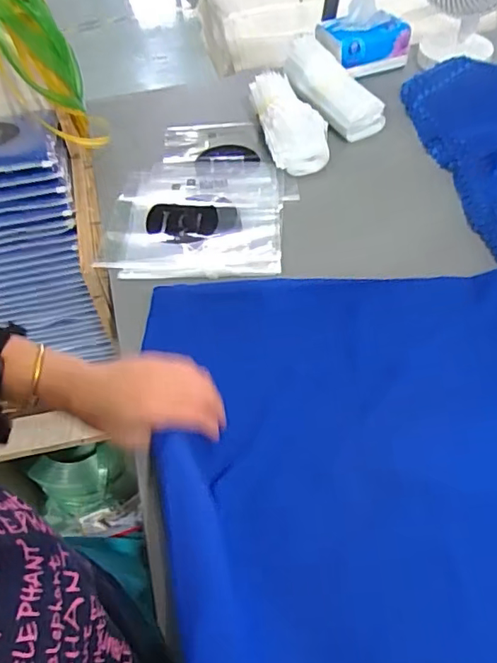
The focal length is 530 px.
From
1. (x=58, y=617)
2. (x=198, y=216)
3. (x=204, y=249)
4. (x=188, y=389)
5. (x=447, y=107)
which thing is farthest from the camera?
(x=447, y=107)

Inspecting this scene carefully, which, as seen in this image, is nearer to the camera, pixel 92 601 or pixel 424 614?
pixel 92 601

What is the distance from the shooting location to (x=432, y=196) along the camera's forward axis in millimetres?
757

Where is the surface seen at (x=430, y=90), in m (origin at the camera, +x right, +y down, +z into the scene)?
(0.288, -0.376, 0.881)

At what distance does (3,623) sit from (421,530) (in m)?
0.382

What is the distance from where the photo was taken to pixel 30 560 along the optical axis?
252mm

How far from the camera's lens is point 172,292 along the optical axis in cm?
62.7

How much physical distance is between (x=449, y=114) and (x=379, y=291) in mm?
381

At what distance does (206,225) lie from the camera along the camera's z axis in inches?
28.95

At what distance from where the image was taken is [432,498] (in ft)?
1.609

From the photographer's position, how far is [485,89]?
0.819 meters

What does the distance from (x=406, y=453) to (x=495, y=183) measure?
0.404 meters

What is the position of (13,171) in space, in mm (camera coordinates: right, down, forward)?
(-289, -193, 683)

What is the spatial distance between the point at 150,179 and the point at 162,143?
0.097 metres

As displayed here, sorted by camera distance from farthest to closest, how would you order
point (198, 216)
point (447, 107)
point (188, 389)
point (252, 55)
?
1. point (252, 55)
2. point (447, 107)
3. point (198, 216)
4. point (188, 389)

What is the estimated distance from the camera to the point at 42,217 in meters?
0.743

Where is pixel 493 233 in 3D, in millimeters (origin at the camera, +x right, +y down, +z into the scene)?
(306, -119, 676)

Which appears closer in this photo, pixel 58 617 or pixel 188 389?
pixel 58 617

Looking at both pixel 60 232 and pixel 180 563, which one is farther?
pixel 60 232

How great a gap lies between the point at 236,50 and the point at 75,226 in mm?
648

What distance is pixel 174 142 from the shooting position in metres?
0.867

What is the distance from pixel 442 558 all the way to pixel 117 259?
0.514 meters

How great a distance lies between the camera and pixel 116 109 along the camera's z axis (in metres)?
0.894
